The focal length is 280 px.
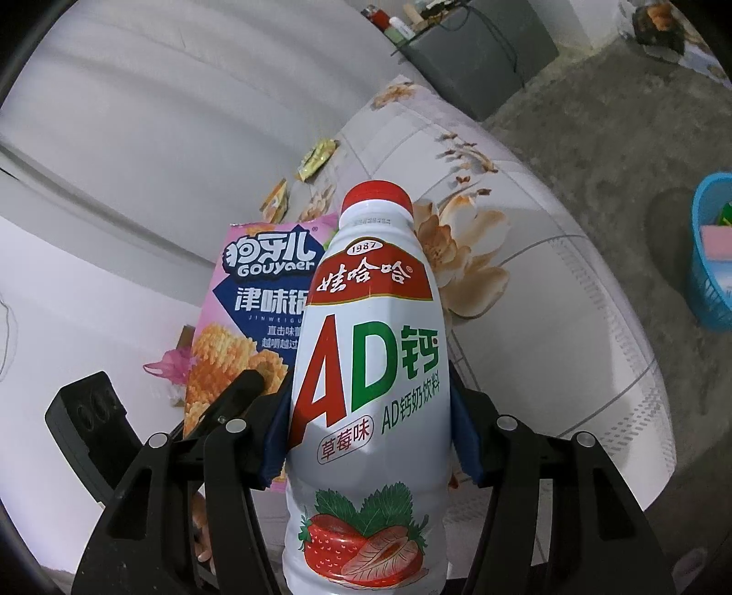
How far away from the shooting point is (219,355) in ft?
0.556

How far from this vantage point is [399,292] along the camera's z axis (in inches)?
3.84

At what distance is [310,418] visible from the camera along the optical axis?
0.083 m

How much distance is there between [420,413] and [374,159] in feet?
1.119

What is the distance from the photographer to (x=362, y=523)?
6.5 centimetres

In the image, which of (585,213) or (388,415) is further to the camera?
(585,213)

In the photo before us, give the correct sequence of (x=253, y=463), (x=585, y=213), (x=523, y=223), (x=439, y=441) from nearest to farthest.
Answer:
1. (x=253, y=463)
2. (x=439, y=441)
3. (x=523, y=223)
4. (x=585, y=213)

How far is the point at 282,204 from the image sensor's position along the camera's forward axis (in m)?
0.512

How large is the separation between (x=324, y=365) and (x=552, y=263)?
5.48 inches

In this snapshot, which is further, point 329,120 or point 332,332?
point 329,120

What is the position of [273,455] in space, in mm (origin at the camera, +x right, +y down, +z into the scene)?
(-30, 45, 72)

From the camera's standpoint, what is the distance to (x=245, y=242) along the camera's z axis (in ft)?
0.686

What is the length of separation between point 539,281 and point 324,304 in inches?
4.82

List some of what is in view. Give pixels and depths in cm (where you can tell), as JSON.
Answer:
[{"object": "white bottle", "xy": [370, 366], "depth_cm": 8.6}, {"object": "blue basket", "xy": [711, 256]}]

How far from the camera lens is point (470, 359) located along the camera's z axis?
164 mm

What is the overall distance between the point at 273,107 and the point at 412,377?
1.097 meters

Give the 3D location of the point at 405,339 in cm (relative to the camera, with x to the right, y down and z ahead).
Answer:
(1.0, 1.1, 9.2)

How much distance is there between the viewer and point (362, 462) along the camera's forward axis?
0.240ft
